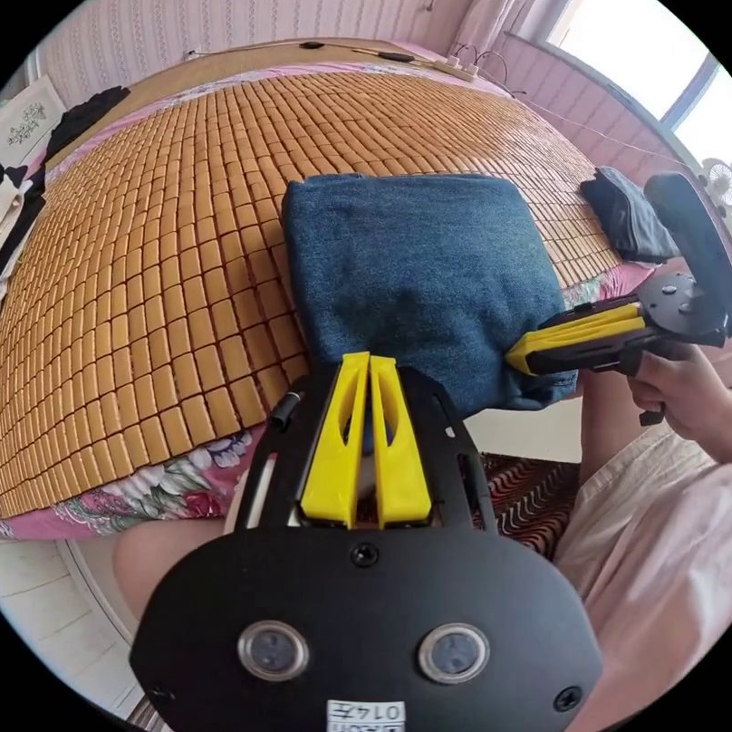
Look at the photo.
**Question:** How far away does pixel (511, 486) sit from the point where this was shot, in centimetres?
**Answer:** 37.2 centimetres.

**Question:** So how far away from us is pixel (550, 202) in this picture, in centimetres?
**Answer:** 37.0 centimetres.

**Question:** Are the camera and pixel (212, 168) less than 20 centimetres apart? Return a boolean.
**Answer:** False

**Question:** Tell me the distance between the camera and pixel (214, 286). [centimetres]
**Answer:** 23.2 centimetres.

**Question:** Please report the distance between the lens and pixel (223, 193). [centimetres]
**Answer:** 26.4 centimetres.

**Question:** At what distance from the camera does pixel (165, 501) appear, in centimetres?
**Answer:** 18.6 centimetres.

